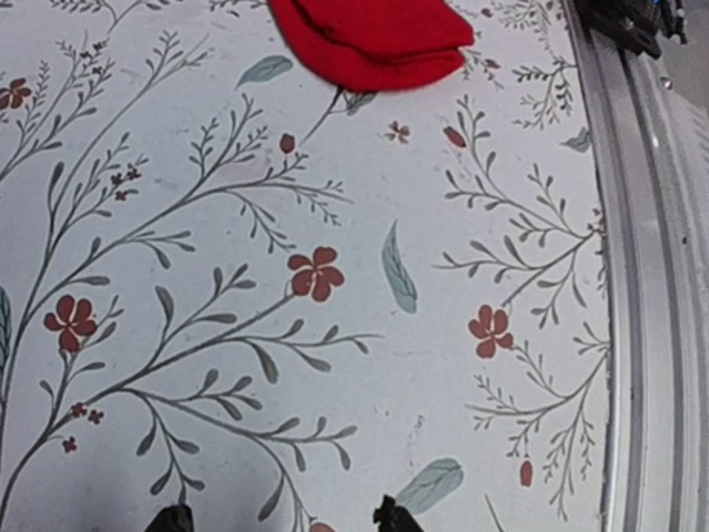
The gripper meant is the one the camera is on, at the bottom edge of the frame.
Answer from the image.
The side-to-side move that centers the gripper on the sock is 1.2 inches right.
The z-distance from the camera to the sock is 7.8 inches.
